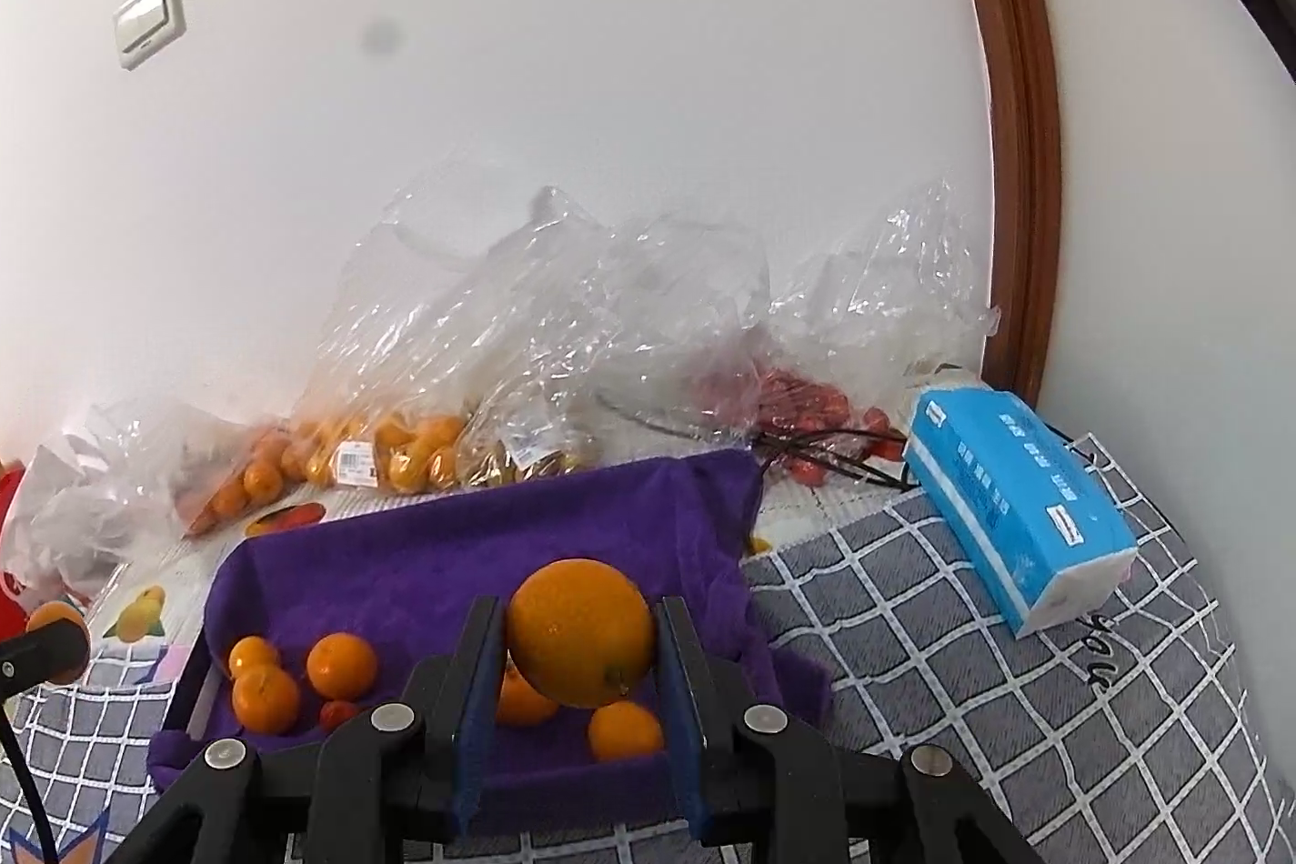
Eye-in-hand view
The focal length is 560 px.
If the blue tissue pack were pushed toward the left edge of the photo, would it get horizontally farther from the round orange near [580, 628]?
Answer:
no
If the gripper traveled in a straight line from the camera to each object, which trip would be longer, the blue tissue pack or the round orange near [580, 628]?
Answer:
the blue tissue pack
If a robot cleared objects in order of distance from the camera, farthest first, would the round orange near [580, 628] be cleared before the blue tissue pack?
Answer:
no
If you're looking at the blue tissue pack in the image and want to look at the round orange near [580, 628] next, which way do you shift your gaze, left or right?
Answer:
left
